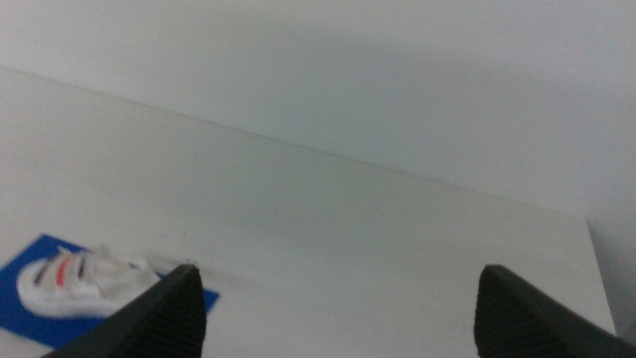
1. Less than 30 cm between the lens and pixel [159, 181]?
No
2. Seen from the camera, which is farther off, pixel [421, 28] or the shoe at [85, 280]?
Pixel [421, 28]
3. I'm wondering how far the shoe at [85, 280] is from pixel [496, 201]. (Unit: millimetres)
About 511 mm
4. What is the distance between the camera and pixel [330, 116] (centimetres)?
About 62.5 cm
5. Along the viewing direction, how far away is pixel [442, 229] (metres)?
About 0.564 m
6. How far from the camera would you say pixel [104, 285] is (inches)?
About 14.8 in
